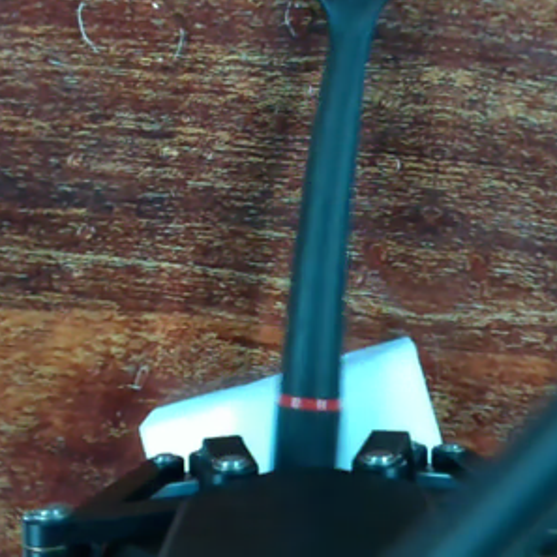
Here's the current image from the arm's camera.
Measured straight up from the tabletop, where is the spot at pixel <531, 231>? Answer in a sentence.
Relative to the tabletop, the height of the spot at pixel <531, 231> is 0.000 m.
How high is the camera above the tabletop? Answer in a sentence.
The lens's height over the tabletop is 0.322 m.
